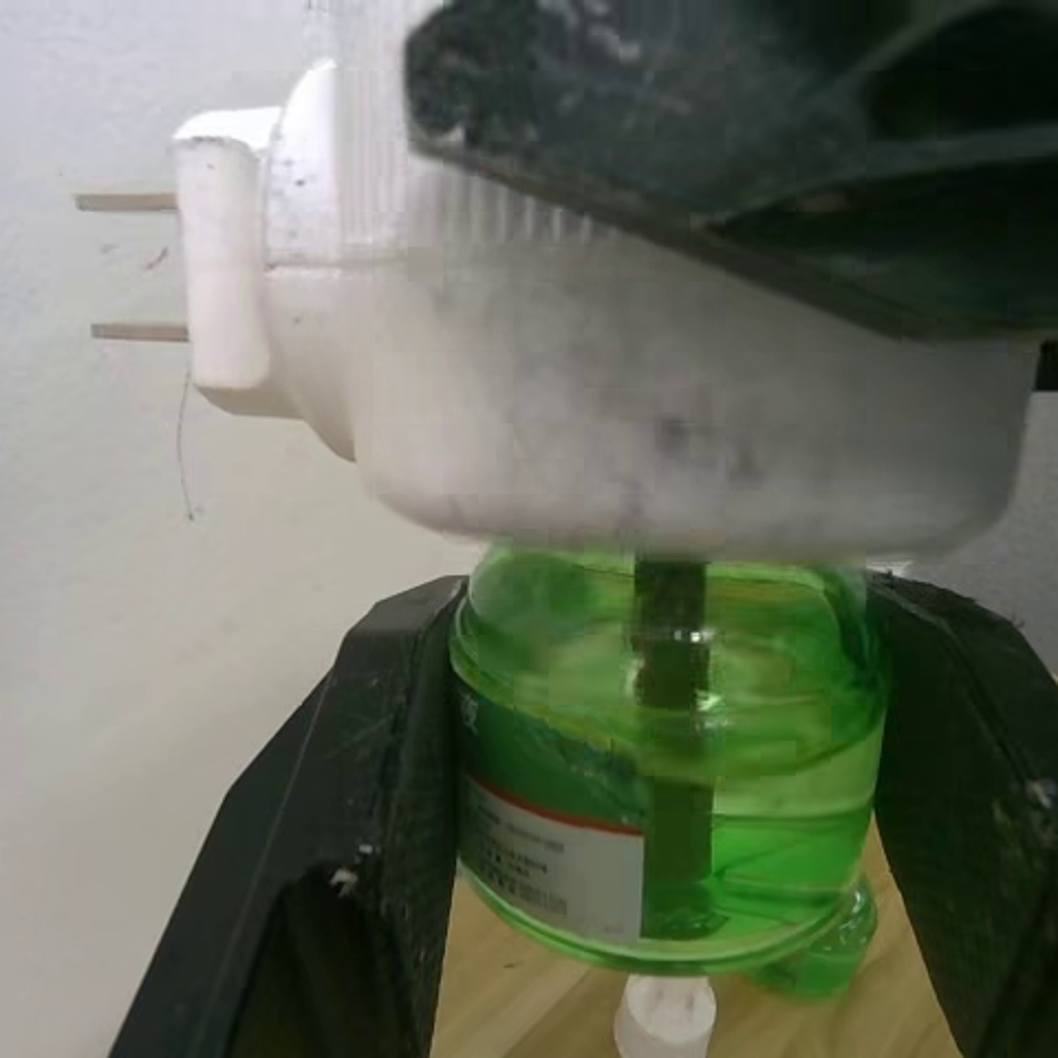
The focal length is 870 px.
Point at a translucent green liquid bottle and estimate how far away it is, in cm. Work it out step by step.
Pixel: (675, 717)
Edges: (461, 759), (874, 784)
Span in pixels = sqrt((874 - 461)**2 + (784 - 759)**2) = 414 px
True span ~ 3.6 cm
Distance from the camera = focal length * true span / span in pixels = 870 * 3.6 / 414 = 7.6 cm
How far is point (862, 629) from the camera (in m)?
0.075
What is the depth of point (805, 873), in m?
0.073
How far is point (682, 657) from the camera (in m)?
0.071
